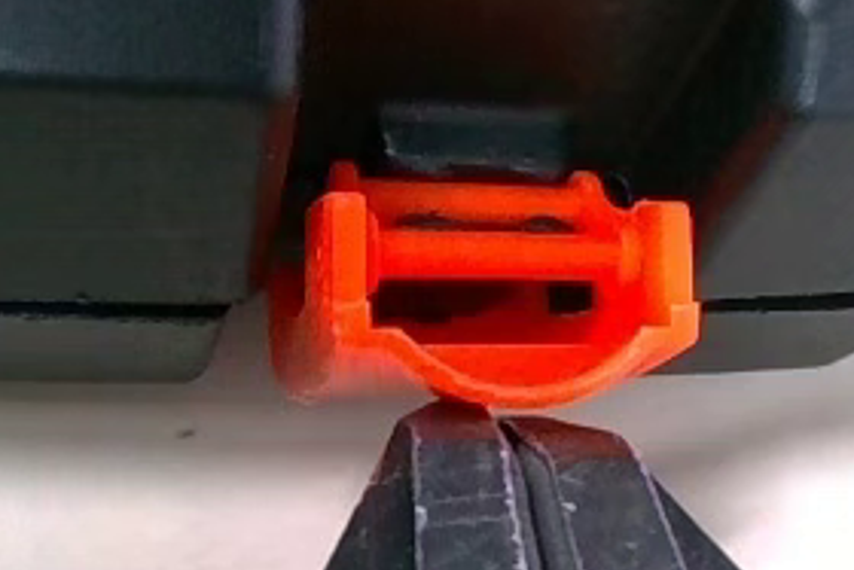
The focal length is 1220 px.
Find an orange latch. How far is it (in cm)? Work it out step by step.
Pixel: (492, 294)
Endpoints: (482, 403), (488, 184)
Size in pixels = √((488 - 482)² + (403 - 184)²) = 219 px
Physical size ≈ 1.5 cm
Distance = focal length × physical size / size in pixels = 1220 × 1.5 / 219 = 8.4 cm
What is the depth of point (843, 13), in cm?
7.0
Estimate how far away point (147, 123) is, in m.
0.064
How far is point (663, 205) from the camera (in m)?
0.077
